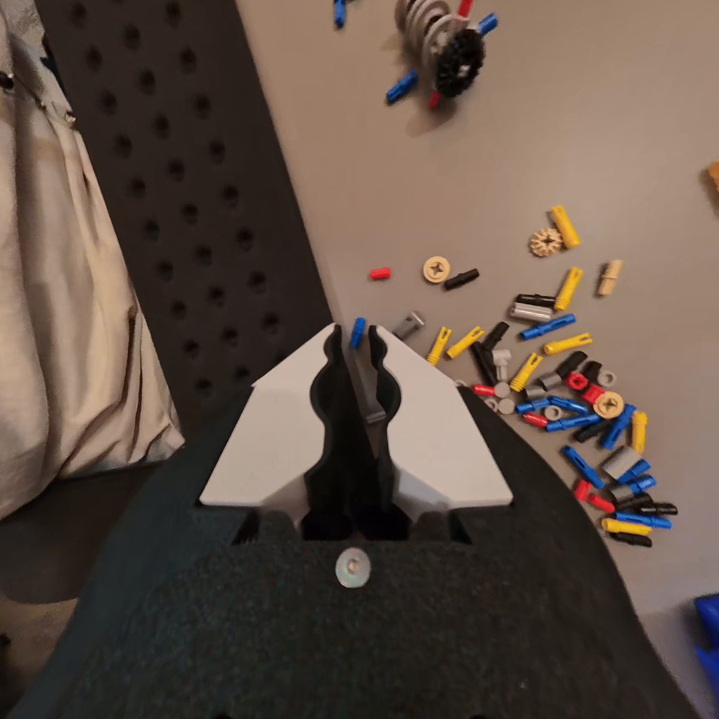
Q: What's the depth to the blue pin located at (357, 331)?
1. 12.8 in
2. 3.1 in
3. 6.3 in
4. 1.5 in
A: 3
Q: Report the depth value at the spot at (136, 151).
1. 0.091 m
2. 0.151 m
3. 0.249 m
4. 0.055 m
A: 2
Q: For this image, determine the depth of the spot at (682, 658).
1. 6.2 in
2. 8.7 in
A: 1
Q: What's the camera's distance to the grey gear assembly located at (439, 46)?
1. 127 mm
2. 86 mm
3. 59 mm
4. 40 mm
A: 1
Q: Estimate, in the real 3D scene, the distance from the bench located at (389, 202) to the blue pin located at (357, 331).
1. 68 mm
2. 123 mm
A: 1
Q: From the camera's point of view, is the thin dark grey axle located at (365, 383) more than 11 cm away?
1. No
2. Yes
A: 2
